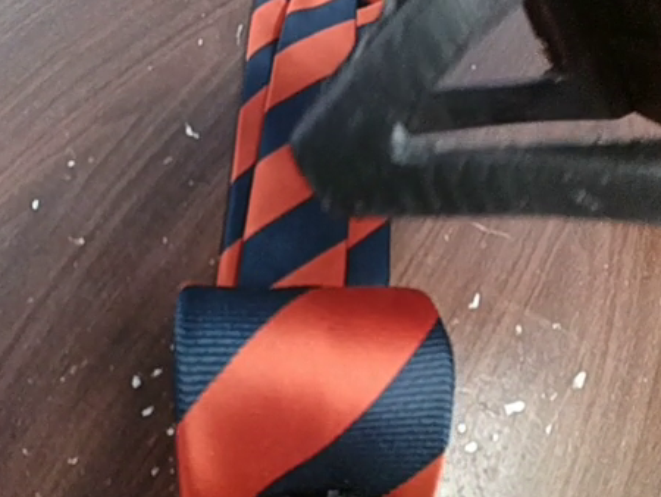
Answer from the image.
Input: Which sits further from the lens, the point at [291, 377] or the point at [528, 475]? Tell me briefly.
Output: The point at [528, 475] lies farther out.
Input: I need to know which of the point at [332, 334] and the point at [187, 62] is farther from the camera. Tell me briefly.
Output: My answer is the point at [187, 62].
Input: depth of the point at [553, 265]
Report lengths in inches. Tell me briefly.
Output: It's about 7.5 inches away.
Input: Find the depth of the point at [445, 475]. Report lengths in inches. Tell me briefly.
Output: Its depth is about 5.8 inches.
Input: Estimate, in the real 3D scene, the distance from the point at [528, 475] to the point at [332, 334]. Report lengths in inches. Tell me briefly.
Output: They're about 4.5 inches apart.
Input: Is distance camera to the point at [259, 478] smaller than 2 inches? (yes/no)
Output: No.
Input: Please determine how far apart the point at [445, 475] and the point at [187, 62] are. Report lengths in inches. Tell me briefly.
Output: It comes to 7.7 inches.
